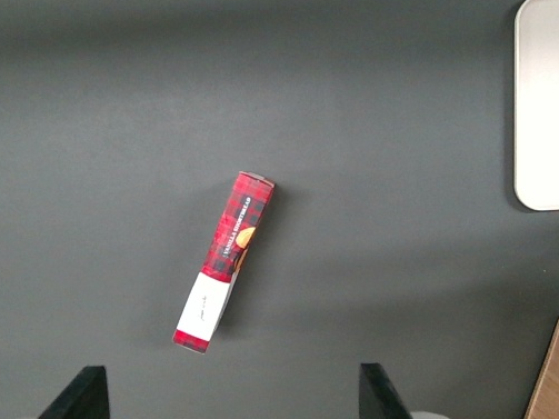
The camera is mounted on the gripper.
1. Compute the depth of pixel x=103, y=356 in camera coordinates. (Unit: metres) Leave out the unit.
0.58
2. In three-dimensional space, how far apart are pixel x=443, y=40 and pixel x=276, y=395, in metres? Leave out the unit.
0.51
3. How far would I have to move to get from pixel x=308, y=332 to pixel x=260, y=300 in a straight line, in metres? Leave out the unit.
0.08
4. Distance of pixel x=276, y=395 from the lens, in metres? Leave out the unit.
0.58
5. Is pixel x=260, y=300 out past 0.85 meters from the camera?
no
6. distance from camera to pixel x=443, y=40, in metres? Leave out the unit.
0.55
